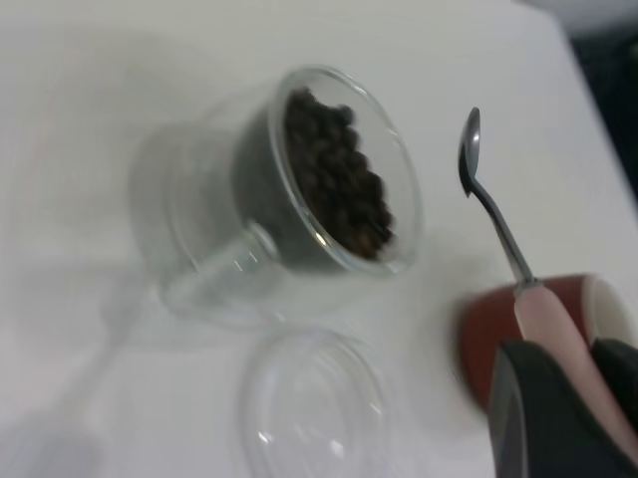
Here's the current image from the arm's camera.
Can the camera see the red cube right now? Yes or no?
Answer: no
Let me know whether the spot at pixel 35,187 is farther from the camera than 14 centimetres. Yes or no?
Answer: yes
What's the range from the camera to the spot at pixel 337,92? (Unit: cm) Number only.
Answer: 26.0
